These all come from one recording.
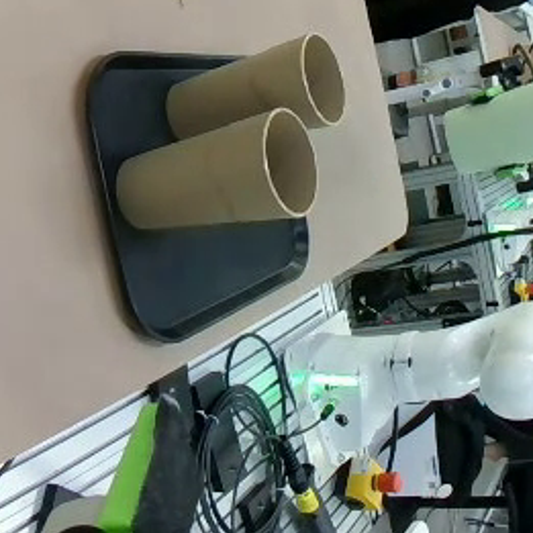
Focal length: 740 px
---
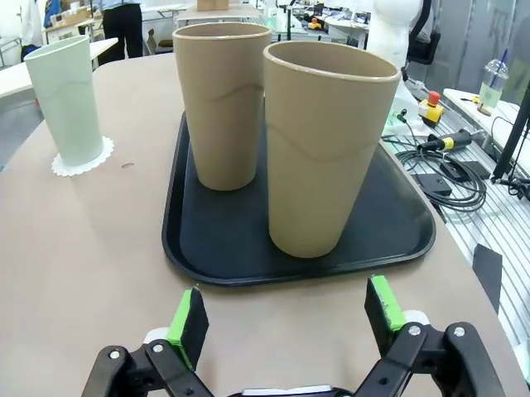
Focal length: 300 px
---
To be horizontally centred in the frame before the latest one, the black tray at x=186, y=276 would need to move right.
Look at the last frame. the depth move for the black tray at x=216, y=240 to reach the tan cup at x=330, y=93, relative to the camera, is closer
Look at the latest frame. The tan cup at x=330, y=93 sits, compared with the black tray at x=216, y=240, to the right in the photo.
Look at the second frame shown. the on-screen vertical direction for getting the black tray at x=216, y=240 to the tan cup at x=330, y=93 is up
